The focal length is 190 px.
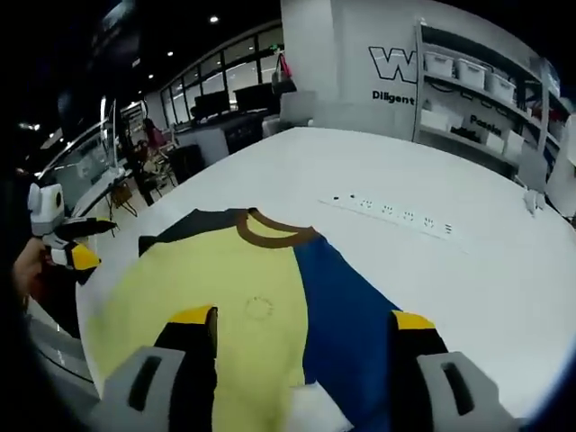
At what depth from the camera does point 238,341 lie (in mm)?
173

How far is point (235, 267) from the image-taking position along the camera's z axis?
258 mm

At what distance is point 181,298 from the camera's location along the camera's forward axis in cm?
21.5

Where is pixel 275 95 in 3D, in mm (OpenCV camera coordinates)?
(-288, -1662, 2019)

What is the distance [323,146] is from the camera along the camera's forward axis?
62.7 centimetres

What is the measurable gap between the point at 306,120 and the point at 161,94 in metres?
6.084

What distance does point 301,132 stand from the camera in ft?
2.680

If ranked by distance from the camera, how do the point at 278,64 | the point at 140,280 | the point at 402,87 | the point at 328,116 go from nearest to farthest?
the point at 140,280 → the point at 328,116 → the point at 402,87 → the point at 278,64

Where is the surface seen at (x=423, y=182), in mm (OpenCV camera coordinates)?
(318, -109, 399)

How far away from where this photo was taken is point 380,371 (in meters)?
0.130

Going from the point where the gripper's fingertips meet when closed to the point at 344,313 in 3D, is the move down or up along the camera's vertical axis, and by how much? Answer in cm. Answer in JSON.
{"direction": "down", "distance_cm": 4.3}

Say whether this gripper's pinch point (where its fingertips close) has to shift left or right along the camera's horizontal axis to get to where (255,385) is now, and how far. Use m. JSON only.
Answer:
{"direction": "left", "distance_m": 0.053}

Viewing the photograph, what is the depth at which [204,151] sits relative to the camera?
6.629 feet

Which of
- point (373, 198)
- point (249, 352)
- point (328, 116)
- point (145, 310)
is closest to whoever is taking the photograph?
point (249, 352)

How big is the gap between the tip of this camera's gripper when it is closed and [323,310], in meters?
0.081

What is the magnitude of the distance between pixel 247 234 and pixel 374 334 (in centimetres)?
23.6

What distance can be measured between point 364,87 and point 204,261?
8.332 ft

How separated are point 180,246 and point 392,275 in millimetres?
351

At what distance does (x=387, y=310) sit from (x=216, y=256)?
0.829 ft

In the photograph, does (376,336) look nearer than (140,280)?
Yes

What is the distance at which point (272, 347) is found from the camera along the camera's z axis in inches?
6.61

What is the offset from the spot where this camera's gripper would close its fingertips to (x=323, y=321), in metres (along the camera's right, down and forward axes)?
(0.016, 0.049, 0.057)

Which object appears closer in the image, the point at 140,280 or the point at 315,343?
the point at 315,343

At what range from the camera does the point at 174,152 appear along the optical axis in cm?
192.2

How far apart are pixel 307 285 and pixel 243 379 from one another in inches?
5.31

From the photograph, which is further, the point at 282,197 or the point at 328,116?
the point at 328,116

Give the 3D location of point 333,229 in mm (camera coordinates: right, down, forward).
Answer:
(56, 6, 302)
